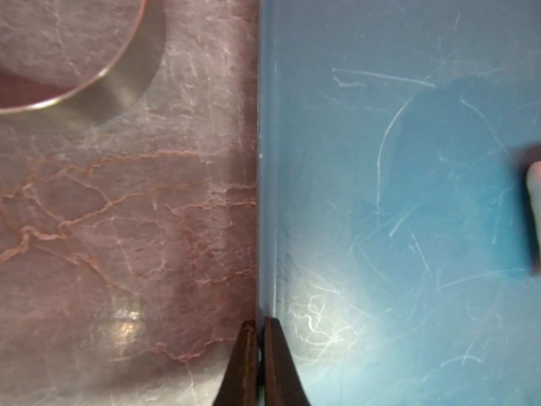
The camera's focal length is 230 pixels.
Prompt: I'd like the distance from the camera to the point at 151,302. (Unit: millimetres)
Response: I'd say 93 millimetres.

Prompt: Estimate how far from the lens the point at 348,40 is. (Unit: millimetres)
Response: About 97 millimetres.

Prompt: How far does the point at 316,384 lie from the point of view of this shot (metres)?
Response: Close to 0.105 metres.

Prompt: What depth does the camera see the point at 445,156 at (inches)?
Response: 4.3 inches from the camera.

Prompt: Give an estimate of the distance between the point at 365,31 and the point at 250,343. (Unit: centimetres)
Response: 12.4 centimetres

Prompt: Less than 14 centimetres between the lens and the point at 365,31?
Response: yes

